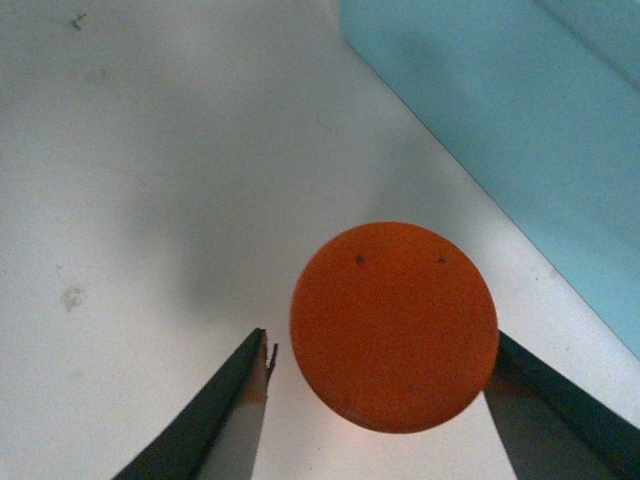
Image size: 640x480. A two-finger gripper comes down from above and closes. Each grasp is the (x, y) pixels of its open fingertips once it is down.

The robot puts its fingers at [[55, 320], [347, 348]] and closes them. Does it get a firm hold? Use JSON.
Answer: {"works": false, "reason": "finger_hits_object"}

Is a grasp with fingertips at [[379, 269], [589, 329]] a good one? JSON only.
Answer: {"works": false, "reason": "finger_hits_object"}

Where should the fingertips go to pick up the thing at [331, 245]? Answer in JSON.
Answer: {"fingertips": [[308, 234], [439, 446]]}

